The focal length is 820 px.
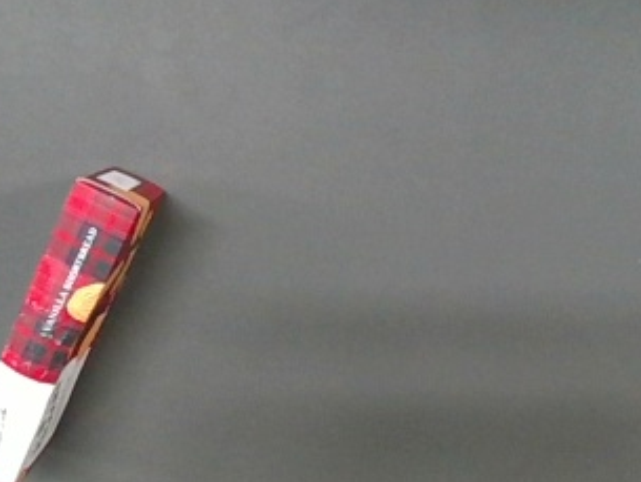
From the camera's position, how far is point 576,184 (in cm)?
56.9

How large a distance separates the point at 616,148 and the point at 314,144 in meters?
0.206

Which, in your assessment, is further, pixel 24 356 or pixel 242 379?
pixel 242 379

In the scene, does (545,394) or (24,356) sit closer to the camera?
(24,356)

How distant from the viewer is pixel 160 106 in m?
0.542

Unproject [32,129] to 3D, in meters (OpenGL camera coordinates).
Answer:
(-0.192, 0.074, -0.537)

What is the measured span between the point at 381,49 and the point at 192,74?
0.415 ft

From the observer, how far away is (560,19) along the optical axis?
1.813ft

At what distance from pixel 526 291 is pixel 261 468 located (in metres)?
0.227

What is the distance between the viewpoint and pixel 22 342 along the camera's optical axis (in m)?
0.484

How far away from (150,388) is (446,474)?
224 mm

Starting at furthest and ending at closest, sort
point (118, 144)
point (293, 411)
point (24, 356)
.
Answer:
point (293, 411)
point (118, 144)
point (24, 356)

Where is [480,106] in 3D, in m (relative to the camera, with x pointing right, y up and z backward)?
(0.107, 0.090, -0.557)

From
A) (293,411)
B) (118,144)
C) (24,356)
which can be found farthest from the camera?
(293,411)

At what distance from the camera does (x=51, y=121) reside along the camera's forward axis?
0.537 m

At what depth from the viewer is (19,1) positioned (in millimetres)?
526

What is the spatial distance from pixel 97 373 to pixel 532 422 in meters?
0.315

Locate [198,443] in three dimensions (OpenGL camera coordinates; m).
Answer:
(-0.088, -0.145, -0.577)

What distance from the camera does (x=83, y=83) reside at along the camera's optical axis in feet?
1.758

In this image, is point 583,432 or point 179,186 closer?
point 179,186

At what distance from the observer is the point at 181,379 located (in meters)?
0.570

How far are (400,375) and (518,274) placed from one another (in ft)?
0.355

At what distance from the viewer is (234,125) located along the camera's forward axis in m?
0.547
